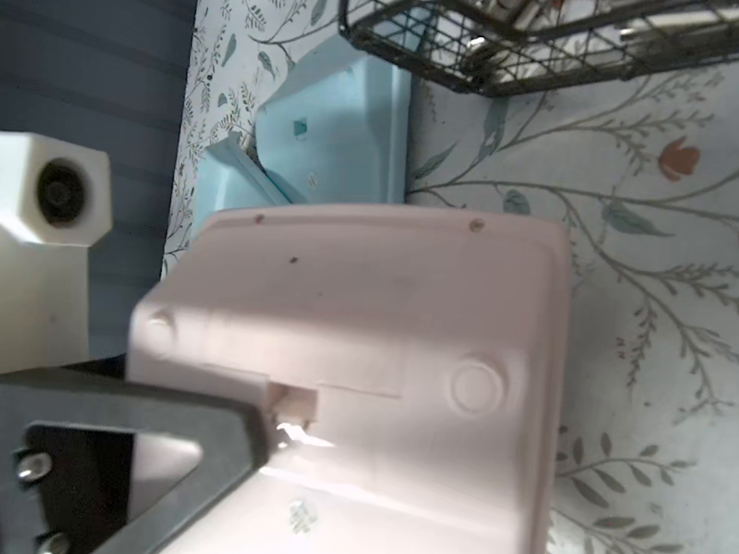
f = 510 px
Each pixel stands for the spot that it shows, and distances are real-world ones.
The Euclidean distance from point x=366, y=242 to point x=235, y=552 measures 3.3 inches.
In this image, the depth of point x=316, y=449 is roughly 4.6 inches.
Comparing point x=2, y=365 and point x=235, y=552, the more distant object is point x=2, y=365.
